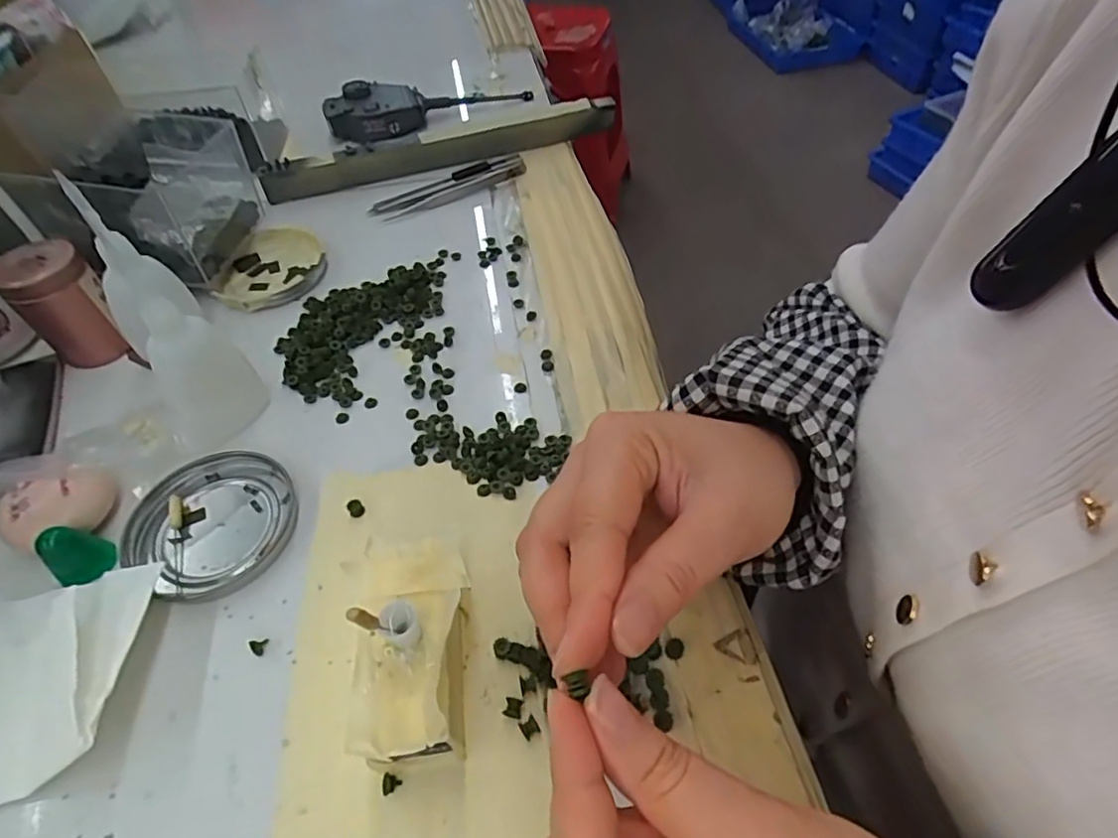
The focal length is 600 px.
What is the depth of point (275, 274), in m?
0.417
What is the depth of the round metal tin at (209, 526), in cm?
29.6
